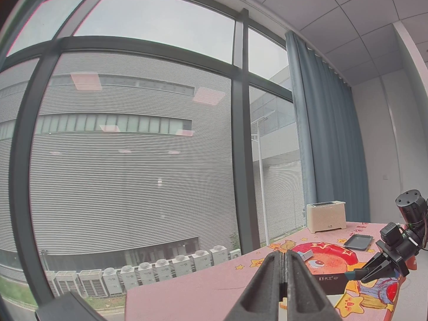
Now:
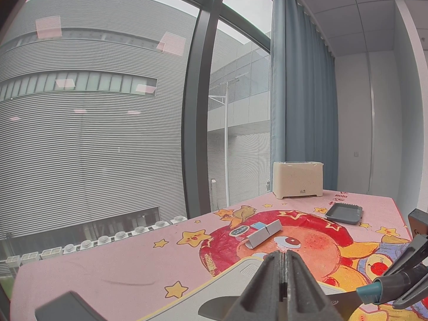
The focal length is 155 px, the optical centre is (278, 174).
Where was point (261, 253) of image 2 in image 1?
hidden
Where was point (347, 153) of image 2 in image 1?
[376, 176]
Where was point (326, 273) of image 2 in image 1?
hidden
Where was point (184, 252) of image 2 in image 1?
[256, 271]
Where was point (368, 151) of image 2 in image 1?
[396, 172]
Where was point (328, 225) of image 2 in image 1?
[344, 252]
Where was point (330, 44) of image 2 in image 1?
[344, 75]
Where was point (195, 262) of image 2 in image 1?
hidden
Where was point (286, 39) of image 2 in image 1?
[304, 91]
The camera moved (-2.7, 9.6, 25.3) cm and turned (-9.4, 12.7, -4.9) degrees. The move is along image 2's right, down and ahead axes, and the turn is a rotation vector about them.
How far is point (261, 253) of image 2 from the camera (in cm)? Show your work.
Same point in image 1: hidden, so can't triangulate
Depth: about 29.1 cm
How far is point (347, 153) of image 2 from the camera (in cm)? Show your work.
Same point in image 1: (376, 176)
Lens distortion: too large to triangulate
Depth: about 250.5 cm
